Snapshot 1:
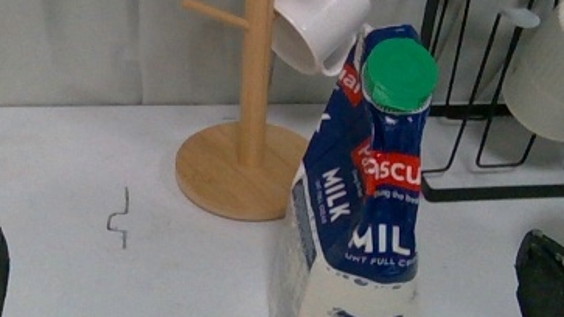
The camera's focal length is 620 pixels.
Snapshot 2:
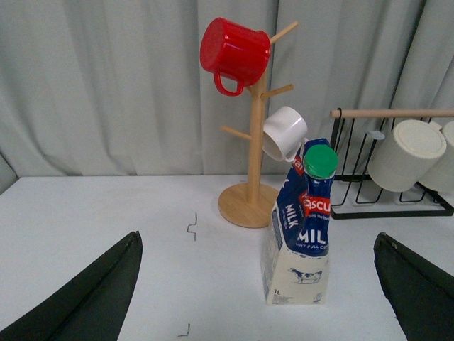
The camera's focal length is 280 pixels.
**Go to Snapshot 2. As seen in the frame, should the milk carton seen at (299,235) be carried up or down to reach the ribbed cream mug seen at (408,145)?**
up

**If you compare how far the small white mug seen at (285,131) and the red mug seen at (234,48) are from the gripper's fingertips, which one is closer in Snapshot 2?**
the red mug

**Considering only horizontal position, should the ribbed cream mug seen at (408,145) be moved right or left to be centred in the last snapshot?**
left

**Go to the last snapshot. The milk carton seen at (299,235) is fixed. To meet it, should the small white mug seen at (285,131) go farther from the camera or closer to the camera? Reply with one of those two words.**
closer

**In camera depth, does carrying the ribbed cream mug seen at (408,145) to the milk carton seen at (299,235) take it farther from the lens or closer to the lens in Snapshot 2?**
closer

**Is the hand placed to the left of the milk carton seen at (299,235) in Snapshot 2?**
yep

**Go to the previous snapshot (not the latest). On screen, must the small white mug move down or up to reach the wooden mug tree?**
down

